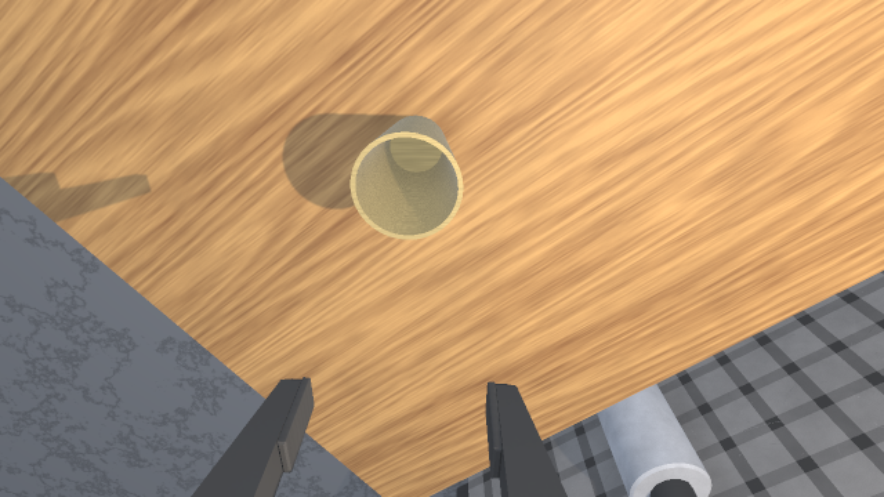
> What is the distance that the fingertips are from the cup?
Distance is 10.9in.
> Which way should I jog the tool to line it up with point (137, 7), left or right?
Confirmed: left.
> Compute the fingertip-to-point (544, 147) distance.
The gap is 12.2in.
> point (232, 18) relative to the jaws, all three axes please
The fingertips need to go 5.8in left, 2.6in up and 11.6in forward.
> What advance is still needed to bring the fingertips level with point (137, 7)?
About 11.6in along the axis.
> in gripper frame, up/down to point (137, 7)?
That's 2.9in up, gripper frame.
